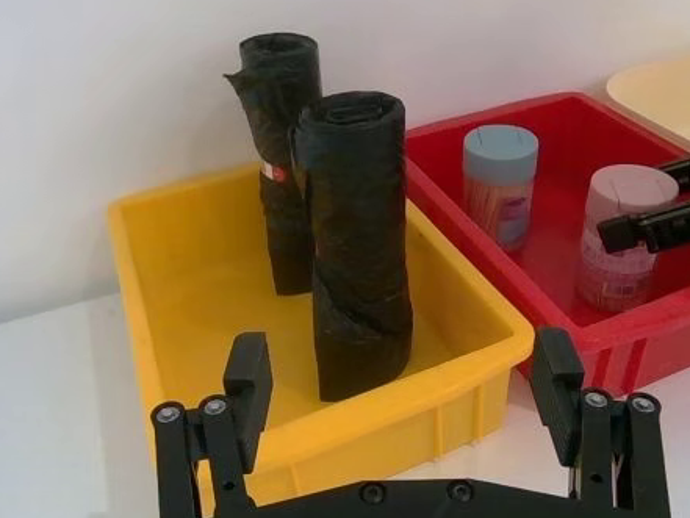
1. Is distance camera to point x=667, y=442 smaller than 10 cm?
Nope.
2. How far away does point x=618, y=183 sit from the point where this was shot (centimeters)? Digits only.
35.1
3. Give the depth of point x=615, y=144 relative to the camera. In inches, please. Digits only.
17.9
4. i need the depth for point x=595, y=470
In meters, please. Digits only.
0.131
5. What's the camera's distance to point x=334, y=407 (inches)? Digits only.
10.4
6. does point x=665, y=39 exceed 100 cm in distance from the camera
Nope.
